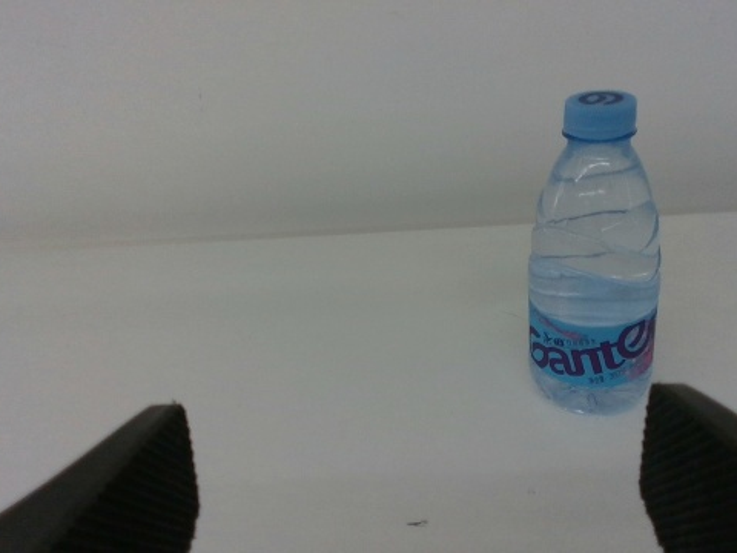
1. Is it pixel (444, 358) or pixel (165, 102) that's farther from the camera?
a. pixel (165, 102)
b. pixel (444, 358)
a.
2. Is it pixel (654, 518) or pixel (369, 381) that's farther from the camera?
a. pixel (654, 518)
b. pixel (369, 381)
b.
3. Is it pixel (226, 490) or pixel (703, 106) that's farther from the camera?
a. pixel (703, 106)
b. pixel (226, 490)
a.
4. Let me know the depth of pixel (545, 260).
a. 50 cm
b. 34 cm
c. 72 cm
b.
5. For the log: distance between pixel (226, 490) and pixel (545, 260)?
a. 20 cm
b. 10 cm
a.
